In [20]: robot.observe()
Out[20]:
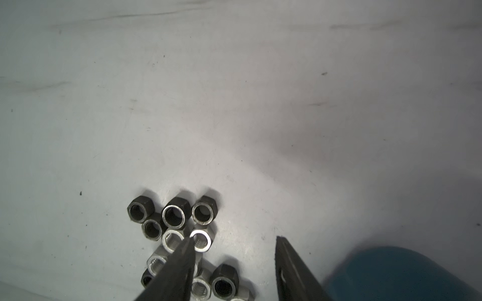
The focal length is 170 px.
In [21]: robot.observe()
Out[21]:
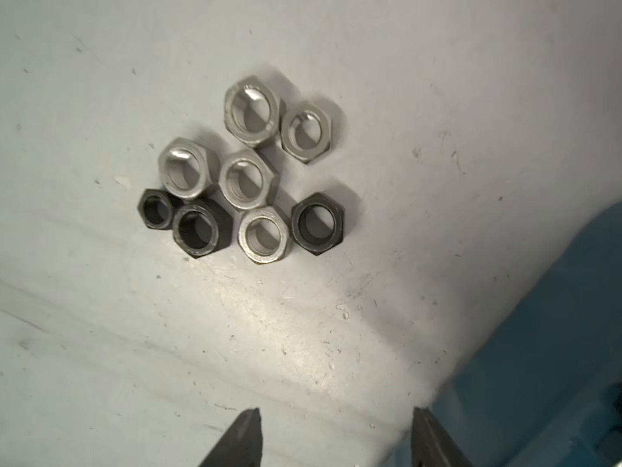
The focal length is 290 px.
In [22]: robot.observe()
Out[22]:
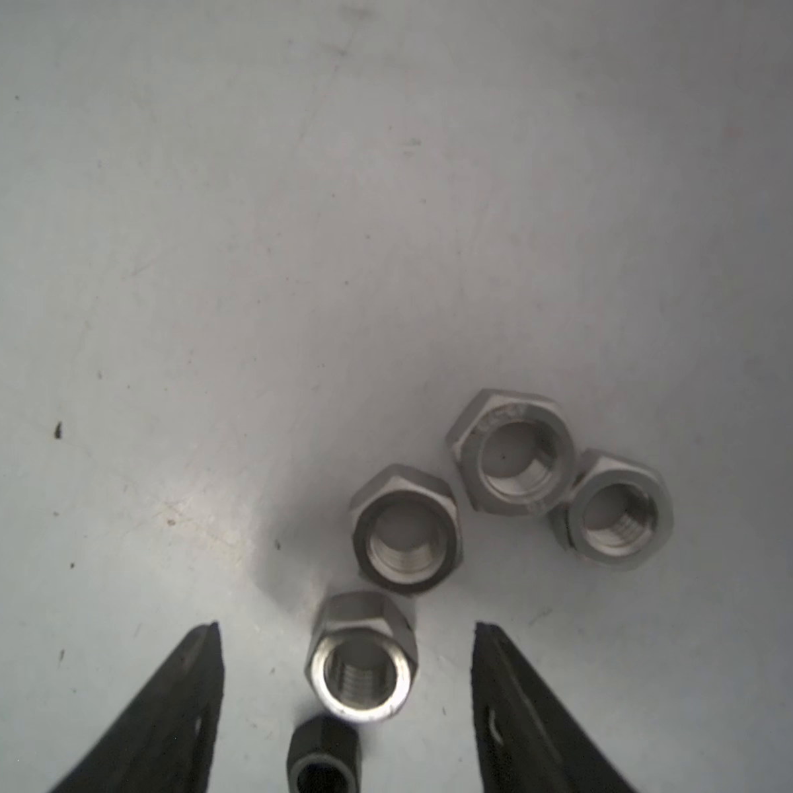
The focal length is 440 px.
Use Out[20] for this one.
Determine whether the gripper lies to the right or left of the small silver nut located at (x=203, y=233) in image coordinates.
right

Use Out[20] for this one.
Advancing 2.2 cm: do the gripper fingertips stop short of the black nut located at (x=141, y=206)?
Yes

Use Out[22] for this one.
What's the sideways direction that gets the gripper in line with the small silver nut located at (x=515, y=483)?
right

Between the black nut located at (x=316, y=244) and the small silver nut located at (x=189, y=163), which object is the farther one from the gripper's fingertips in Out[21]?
small silver nut

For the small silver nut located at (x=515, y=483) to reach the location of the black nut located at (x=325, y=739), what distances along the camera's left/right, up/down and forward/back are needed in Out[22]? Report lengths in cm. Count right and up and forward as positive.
(-4.3, -6.1, 0.9)

